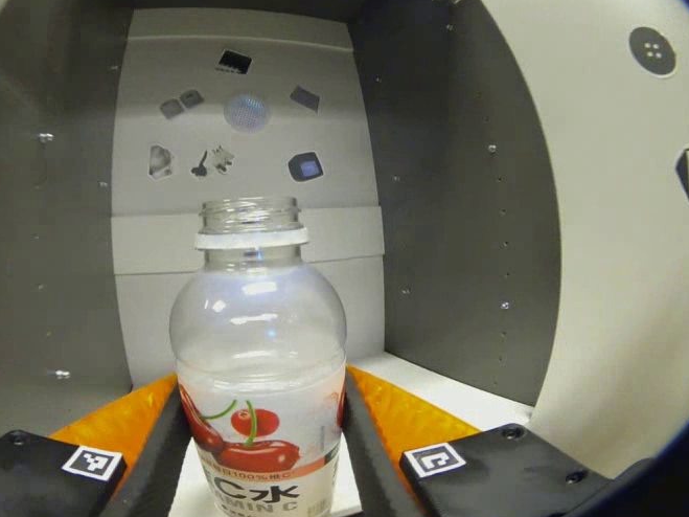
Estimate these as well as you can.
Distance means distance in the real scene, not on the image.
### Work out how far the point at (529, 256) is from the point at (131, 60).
72 centimeters.

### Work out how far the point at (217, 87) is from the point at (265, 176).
21 centimeters.

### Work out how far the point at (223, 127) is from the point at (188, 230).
22 centimeters.

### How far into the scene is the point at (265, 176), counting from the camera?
57 centimeters.

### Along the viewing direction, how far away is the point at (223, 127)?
52 centimeters.

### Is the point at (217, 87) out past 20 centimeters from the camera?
Yes.

